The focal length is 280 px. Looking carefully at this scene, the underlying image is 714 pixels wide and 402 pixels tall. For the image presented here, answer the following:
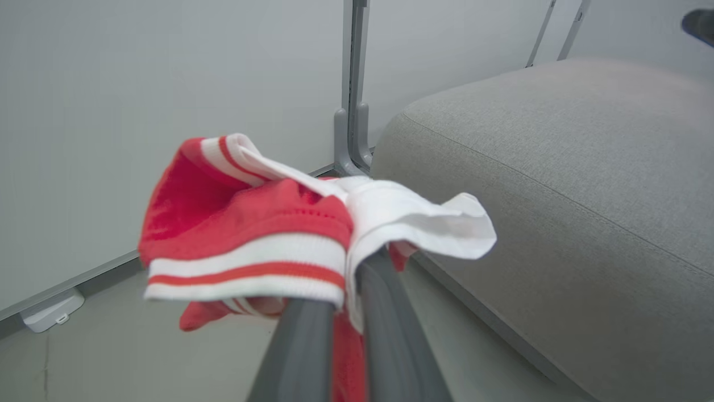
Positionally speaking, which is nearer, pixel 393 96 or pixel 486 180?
pixel 486 180

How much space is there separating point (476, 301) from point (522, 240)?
168mm

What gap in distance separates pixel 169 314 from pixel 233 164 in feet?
1.970

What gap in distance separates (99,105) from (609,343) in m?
0.767

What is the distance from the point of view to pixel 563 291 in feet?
1.117

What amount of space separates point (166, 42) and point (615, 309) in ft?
2.323

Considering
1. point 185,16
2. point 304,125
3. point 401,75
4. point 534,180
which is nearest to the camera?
point 534,180

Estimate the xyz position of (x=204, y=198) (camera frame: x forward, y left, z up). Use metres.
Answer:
(0.114, 0.063, 0.001)

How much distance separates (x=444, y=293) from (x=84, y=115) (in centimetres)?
71.9

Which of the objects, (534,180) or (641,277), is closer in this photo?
(641,277)

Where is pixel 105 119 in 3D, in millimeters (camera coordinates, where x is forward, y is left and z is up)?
(418, 400, 130)

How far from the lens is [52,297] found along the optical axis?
50.4cm

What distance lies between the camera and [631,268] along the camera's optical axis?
286 millimetres

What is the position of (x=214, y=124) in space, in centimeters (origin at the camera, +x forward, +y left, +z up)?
(53.8, 28.1, 15.2)

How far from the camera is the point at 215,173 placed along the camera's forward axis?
11.0cm

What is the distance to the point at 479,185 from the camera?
0.396 meters

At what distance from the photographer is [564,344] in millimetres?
362

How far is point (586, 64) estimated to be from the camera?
70.8 centimetres

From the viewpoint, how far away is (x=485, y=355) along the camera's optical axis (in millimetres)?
511

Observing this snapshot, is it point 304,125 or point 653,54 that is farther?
point 653,54

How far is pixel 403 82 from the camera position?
83.7cm

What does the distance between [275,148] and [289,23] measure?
0.268 m

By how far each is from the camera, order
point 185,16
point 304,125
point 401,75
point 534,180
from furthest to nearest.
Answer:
point 401,75 → point 304,125 → point 185,16 → point 534,180
